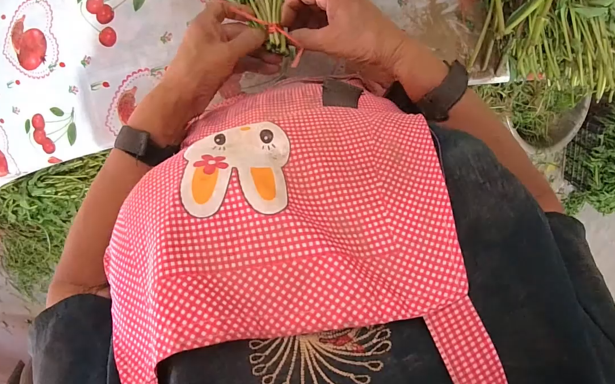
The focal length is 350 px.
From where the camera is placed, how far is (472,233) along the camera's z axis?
184 mm

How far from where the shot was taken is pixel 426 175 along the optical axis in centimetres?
19.2

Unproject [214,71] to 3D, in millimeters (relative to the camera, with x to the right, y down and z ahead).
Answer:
(-80, -106, 285)

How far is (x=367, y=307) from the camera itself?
155 millimetres

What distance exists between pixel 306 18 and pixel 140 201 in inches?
10.22

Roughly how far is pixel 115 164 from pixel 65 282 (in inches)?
4.54

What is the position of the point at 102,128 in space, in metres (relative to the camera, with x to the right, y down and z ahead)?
(-0.271, -0.082, 0.402)

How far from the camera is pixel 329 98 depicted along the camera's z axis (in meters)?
0.25

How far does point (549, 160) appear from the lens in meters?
1.58

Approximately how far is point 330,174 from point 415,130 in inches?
2.52

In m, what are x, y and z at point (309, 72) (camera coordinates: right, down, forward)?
(0.004, -0.143, 0.403)

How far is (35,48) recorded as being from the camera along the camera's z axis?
13.37 inches

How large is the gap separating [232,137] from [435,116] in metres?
0.19

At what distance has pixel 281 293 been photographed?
16.0 centimetres

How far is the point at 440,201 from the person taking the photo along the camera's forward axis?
0.18 m

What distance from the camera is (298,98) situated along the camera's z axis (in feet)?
0.95

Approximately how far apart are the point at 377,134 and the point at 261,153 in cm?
7.4
